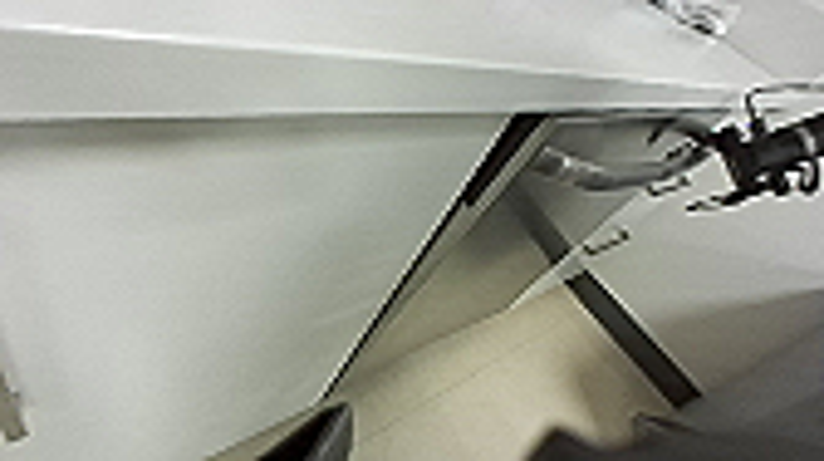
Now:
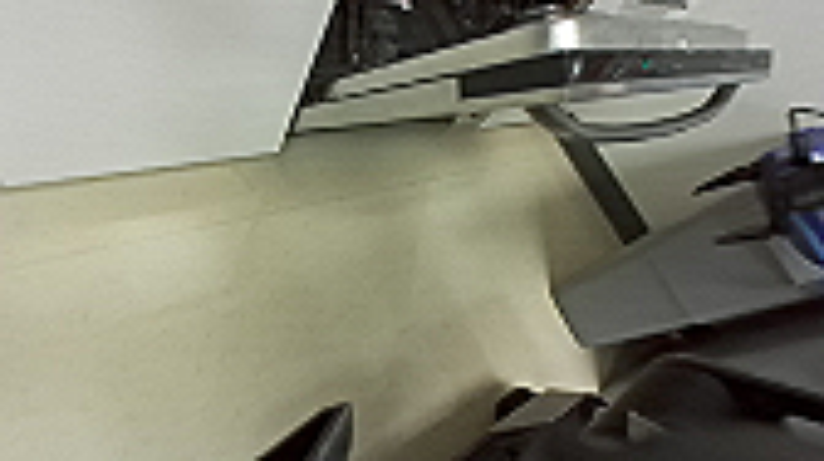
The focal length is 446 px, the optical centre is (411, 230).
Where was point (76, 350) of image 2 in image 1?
out of view
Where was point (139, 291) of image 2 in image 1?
out of view
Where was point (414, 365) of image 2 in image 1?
out of view
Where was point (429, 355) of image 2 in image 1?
out of view
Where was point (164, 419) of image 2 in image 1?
out of view
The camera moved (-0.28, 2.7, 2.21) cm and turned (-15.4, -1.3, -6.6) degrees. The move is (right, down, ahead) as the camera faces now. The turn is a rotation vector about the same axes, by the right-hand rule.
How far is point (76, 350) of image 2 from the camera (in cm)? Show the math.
In image 1: out of view, so can't triangulate
Estimated depth ≈ 75.5 cm
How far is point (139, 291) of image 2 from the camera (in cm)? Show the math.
In image 1: out of view, so can't triangulate
Estimated depth ≈ 83.3 cm
